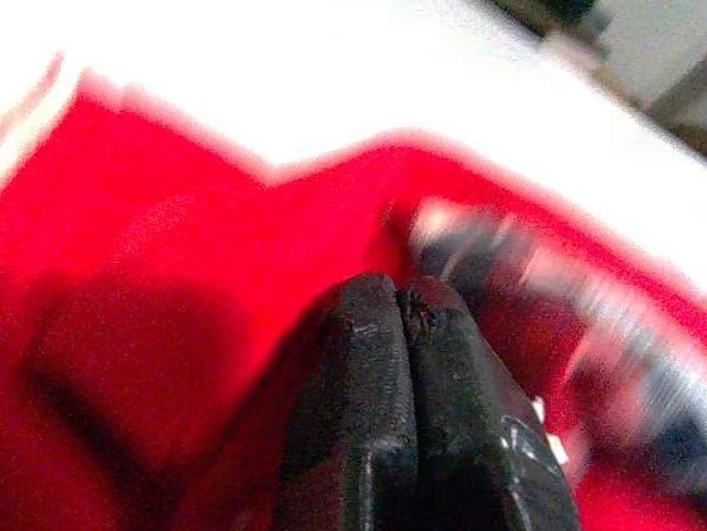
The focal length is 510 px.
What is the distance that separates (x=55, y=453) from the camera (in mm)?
70

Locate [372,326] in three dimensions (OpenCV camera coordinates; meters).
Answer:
(0.003, 0.008, 0.070)

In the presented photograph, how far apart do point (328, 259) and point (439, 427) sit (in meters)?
0.05

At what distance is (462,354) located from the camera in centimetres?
6.6

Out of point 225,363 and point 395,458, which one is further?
point 225,363

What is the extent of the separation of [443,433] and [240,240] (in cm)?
5.2

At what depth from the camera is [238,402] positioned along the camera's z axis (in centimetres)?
7.5

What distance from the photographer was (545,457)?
5.8 cm

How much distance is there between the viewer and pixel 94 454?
71 millimetres

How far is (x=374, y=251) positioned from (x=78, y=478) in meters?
0.07

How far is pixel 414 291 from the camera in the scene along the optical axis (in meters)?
0.08

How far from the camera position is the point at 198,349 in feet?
0.26

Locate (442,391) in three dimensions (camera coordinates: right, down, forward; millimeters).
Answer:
(11, 15, 63)

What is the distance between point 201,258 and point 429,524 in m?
0.06

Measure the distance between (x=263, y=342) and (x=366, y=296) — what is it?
0.02 metres

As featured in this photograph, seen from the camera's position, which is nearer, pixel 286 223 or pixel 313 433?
pixel 313 433

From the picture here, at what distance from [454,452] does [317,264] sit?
1.95 inches

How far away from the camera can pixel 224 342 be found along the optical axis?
0.259ft

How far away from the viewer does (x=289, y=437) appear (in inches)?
2.45

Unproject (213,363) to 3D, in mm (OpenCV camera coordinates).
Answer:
(-21, 15, 77)

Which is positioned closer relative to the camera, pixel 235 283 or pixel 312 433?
pixel 312 433
